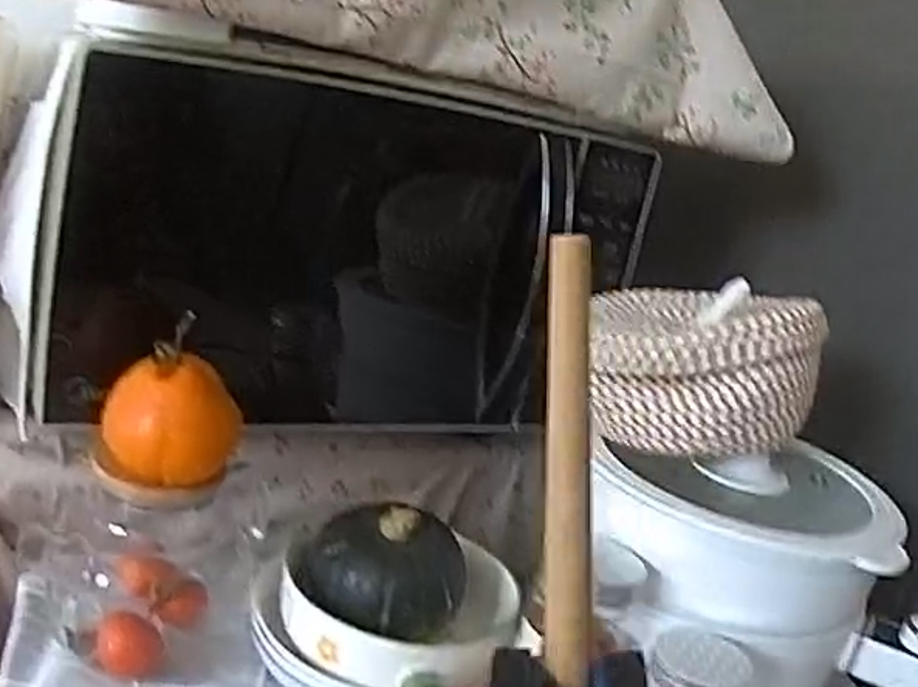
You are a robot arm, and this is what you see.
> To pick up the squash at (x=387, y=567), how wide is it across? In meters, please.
0.099
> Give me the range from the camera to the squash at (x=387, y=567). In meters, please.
0.557
